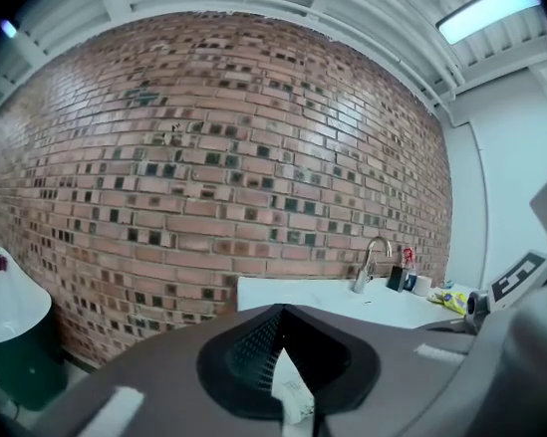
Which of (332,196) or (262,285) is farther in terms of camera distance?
(332,196)

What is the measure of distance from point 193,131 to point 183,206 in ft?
0.926

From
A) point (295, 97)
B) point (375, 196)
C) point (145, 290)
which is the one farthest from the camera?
point (375, 196)

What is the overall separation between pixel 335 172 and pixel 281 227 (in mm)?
335

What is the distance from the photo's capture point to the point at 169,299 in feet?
1.483

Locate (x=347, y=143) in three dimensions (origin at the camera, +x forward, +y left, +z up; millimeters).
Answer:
(628, -341, 358)

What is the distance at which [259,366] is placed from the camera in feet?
0.209

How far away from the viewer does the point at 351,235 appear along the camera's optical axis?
61.6 centimetres

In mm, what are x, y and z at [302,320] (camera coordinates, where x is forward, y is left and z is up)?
(78, -17, -61)

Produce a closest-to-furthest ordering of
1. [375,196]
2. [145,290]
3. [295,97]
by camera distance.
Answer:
[145,290], [295,97], [375,196]

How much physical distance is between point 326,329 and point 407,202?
1.025 meters

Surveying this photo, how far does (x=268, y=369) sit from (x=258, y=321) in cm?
4.0

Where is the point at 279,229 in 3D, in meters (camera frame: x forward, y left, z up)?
(0.548, -0.022, -0.040)

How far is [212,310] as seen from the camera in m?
0.485

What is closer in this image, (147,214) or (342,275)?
(147,214)

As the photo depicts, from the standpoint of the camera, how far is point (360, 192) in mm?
633

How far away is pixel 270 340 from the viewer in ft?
0.253

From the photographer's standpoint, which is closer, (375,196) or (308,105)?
(308,105)

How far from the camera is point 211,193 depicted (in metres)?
0.502

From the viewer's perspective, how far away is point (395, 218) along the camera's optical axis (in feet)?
2.252

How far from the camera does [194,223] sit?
1.595ft

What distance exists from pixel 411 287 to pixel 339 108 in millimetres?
1014

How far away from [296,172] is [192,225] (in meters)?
0.424
